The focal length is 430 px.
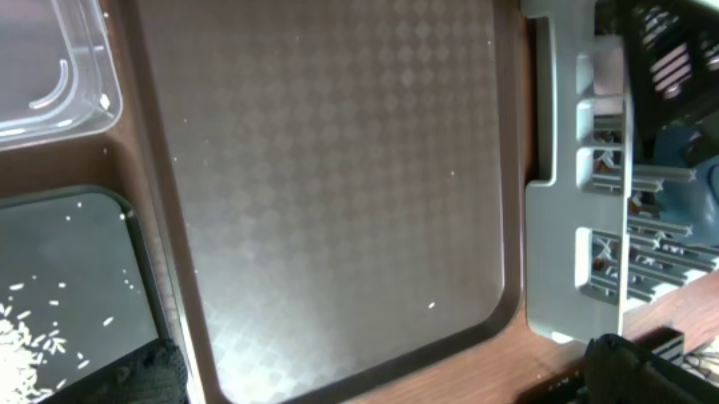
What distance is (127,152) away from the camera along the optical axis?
268 millimetres

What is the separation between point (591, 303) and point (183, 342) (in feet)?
1.097

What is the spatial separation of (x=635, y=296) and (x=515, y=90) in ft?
0.720

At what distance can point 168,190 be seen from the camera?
28.1 cm

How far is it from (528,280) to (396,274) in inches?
6.16

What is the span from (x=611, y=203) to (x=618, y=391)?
310 mm

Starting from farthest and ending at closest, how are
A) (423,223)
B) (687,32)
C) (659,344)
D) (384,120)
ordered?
(659,344) → (423,223) → (384,120) → (687,32)

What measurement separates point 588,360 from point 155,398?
0.092m

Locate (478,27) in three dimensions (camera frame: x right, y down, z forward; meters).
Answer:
(0.102, -0.149, 0.366)

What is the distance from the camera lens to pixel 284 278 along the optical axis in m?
0.326

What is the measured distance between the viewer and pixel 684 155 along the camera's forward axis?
0.734 ft

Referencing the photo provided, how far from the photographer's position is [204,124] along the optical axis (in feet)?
0.940

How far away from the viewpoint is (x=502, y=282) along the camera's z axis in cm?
42.1

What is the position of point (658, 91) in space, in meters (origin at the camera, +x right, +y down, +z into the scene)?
(0.151, -0.056, 0.209)

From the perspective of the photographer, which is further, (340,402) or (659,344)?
(659,344)

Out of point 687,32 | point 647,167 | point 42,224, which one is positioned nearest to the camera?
point 687,32

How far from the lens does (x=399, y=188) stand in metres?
0.356

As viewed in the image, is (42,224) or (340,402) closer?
(42,224)

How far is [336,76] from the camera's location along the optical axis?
0.320m

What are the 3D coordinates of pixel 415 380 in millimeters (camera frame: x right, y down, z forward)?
(52, 165, 395)

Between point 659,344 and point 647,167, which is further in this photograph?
point 659,344

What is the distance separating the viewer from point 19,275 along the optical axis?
257 mm

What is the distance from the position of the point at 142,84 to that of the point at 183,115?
0.028 metres
